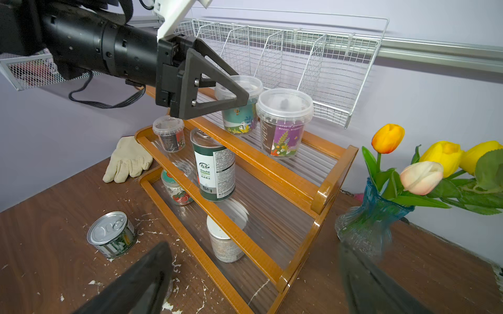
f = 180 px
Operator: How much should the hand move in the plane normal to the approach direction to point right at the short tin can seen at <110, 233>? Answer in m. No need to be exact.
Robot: left by 0.31 m, down by 0.23 m
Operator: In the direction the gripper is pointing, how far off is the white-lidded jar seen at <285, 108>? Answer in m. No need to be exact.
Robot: about 0.14 m
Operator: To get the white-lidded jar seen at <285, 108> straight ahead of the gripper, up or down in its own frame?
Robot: up
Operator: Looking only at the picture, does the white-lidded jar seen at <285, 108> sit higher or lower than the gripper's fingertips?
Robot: higher
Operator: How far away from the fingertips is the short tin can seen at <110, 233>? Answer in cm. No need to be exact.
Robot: about 44 cm
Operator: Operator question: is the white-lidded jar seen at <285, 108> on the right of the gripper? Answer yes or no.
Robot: yes
